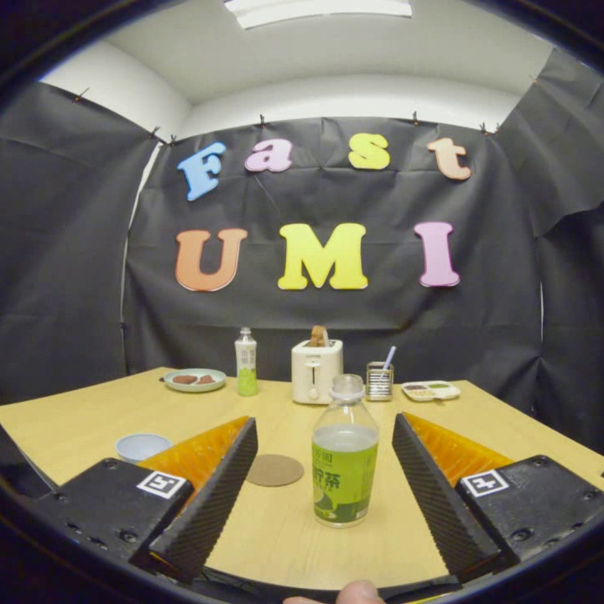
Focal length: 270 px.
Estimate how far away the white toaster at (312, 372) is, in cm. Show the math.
True size ~ 12.4 cm
Endpoints: (291, 372), (342, 372)
Size in the image = 342 - 291 = 51 px
Distance from the camera = focal length * true size / size in the image = 270 * 12.4 / 51 = 65.6 cm
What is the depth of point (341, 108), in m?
1.055
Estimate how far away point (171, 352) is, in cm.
95.6
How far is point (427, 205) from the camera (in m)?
0.925
